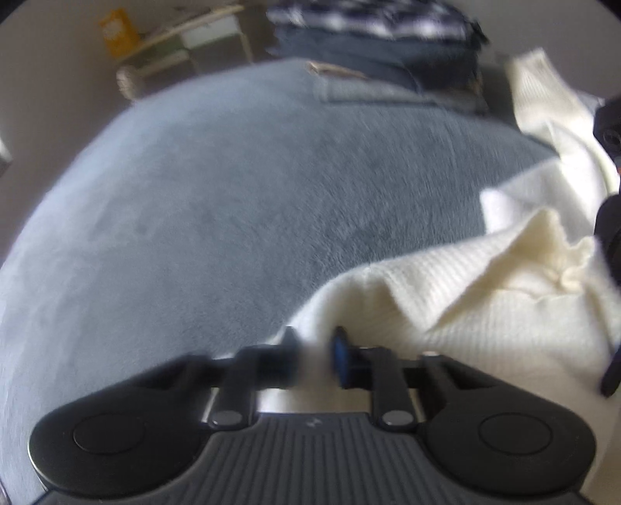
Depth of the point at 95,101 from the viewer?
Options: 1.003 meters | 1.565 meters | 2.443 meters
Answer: 1.003 meters
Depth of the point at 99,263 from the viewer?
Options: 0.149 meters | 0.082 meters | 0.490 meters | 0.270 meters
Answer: 0.270 meters
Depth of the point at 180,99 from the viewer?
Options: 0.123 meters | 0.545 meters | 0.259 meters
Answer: 0.545 meters
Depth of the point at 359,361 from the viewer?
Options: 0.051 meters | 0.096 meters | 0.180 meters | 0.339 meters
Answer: 0.096 meters
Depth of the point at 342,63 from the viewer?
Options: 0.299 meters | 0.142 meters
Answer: 0.299 meters
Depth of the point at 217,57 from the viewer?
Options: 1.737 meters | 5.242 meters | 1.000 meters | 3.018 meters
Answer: 1.000 meters
